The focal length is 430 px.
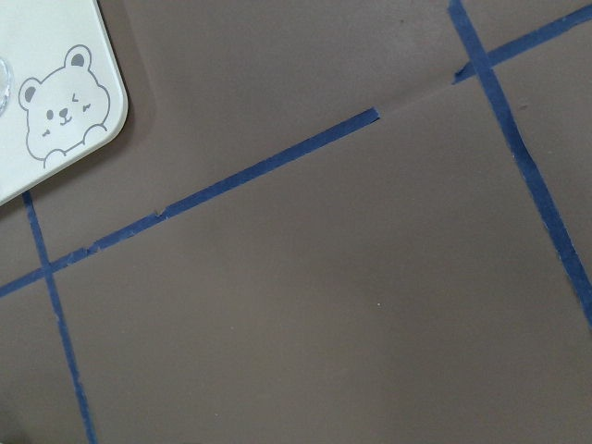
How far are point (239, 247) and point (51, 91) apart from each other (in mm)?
241

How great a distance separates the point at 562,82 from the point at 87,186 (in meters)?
0.37

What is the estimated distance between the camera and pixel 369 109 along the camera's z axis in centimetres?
30.1

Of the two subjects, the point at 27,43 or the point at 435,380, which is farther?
the point at 27,43

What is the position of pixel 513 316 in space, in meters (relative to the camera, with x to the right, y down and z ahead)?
(0.136, 0.060, 0.268)

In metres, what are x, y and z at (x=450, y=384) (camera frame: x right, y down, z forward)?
(0.100, 0.107, 0.279)

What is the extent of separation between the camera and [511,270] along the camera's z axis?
0.27 metres

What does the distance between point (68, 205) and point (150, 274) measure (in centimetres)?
10.7

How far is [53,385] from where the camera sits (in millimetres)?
387

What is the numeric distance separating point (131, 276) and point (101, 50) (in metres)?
0.20

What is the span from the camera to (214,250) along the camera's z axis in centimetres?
33.8

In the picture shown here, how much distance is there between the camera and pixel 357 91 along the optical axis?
304 millimetres

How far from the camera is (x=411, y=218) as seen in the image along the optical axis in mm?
290

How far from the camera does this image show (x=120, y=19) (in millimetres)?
375

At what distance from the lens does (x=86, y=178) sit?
38.2 centimetres

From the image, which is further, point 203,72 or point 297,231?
point 203,72

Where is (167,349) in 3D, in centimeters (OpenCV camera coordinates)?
(-10.6, 10.5, 34.9)

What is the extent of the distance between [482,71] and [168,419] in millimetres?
349

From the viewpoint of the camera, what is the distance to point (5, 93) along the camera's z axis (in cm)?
41.6

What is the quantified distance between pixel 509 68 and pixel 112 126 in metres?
0.31

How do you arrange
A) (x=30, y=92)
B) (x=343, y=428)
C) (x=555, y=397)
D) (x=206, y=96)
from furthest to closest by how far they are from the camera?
(x=30, y=92) > (x=206, y=96) > (x=343, y=428) > (x=555, y=397)

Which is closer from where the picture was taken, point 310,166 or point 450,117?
point 450,117

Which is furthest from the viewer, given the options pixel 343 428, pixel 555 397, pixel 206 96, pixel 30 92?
pixel 30 92
